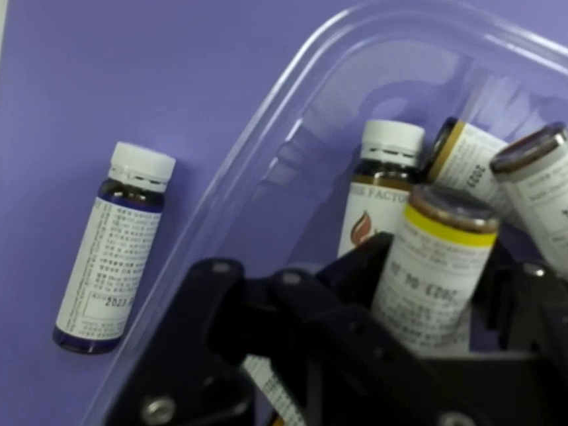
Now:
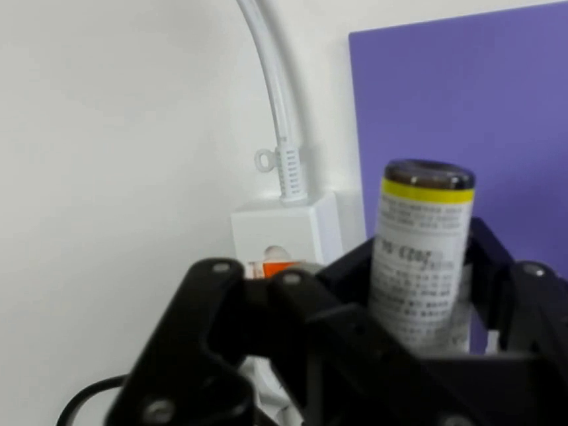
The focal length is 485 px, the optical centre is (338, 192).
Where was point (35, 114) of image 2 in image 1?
out of view
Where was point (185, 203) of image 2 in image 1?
out of view
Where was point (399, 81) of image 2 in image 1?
out of view
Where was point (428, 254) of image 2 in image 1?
moved
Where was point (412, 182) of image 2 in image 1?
moved
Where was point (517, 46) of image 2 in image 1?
out of view
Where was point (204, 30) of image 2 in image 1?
out of view
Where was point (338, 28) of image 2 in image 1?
out of view
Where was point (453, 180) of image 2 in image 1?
moved
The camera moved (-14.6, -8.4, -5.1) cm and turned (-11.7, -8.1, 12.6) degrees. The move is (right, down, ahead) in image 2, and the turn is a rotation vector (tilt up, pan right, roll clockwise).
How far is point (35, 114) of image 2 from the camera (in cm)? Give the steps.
In image 1: out of view, so can't triangulate
Depth by eye: about 31.4 cm
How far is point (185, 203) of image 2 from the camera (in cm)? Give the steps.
In image 1: out of view, so can't triangulate
Depth by eye: about 29.9 cm
